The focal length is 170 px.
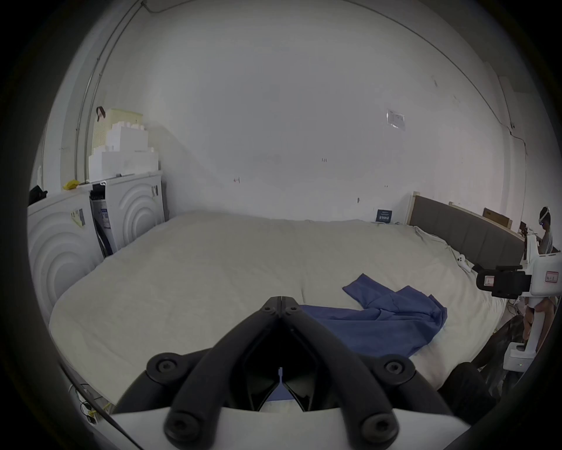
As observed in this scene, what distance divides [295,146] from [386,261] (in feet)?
3.18

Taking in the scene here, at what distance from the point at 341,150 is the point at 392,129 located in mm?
576

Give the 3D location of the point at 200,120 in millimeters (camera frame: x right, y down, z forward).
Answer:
(-625, -808, 1018)

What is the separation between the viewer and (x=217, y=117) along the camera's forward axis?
102.1 cm

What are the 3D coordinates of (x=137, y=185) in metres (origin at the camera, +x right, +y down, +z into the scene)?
(-0.891, -0.247, 0.752)

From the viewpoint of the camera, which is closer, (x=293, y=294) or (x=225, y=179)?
(x=293, y=294)

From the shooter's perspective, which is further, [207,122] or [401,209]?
[401,209]

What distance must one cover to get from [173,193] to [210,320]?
1.22m

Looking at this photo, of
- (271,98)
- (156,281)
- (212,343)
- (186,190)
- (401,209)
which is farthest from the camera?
(401,209)

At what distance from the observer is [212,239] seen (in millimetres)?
769

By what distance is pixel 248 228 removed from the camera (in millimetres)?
952

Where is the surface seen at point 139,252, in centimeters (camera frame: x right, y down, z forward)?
(-62.1, 12.0, 54.9)

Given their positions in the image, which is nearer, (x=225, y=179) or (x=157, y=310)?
(x=157, y=310)

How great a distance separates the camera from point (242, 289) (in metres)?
0.47

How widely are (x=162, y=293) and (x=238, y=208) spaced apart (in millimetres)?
934

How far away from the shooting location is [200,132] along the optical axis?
3.443ft

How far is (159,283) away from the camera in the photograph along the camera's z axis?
42.6cm

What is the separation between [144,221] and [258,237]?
0.80 metres

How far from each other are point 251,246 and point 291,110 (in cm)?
101.2

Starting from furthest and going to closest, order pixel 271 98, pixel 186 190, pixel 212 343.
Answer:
pixel 186 190, pixel 271 98, pixel 212 343

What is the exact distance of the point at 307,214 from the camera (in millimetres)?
1307

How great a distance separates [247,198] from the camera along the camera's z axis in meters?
1.24

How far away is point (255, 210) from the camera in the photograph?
1.27 metres
